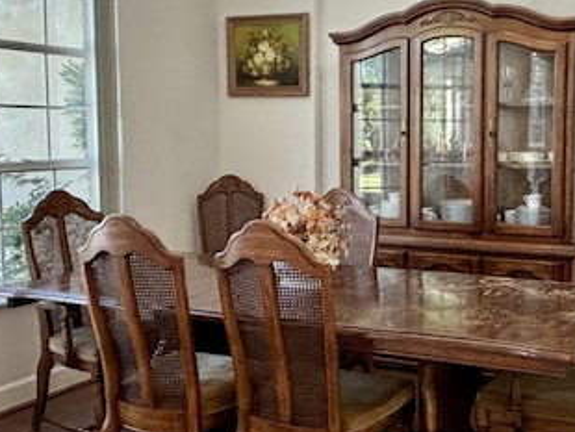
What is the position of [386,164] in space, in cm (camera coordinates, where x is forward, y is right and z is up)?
(447, 56, 29)

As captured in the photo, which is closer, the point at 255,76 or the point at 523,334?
the point at 523,334

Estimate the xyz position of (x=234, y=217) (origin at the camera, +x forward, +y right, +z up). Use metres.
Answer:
(5.16, -0.33, -0.01)

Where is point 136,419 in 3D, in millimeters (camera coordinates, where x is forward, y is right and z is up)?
(2810, -506, -694)

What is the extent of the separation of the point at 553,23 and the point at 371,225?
1389 millimetres

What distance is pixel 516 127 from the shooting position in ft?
13.4

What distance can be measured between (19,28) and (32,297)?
5.06 ft

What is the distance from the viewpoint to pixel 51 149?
169 inches

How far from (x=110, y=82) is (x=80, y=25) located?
33 cm

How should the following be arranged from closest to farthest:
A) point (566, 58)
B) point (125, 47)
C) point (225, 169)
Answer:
point (566, 58), point (125, 47), point (225, 169)

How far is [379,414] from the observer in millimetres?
2620

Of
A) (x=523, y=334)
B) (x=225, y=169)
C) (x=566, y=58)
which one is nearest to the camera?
(x=523, y=334)

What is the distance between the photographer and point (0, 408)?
3.99m

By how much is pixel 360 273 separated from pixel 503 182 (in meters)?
1.19

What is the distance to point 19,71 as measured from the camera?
13.5 ft

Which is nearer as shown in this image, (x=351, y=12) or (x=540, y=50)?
(x=540, y=50)

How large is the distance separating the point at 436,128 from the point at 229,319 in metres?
2.13

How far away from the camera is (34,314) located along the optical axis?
4.16 meters

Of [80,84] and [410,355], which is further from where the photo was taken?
[80,84]

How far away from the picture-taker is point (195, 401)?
106 inches

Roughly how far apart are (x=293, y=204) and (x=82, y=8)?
2.12 meters

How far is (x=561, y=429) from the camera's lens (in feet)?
8.32

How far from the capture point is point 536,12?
13.3 ft
